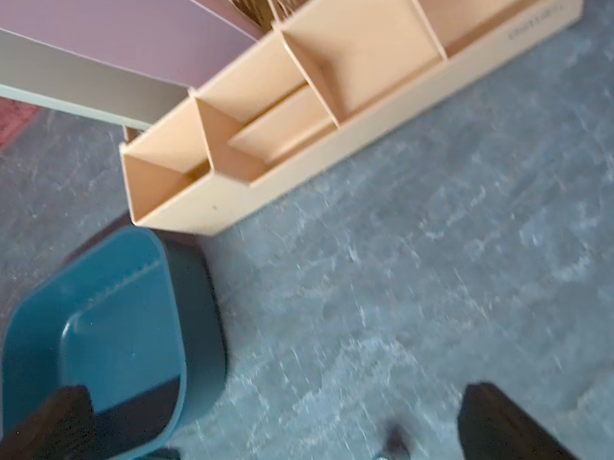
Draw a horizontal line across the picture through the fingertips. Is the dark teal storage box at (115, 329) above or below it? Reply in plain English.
The dark teal storage box at (115, 329) appears above the fingertips in the picture.

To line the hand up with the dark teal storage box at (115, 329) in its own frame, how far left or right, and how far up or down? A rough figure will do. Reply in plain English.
To center the dark teal storage box at (115, 329) on the tool axis, the gripper moves 16 cm to the left and 24 cm down.

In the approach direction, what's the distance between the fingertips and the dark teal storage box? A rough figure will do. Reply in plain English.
For the fingertips to be even with the dark teal storage box, the arm must advance 26 cm.

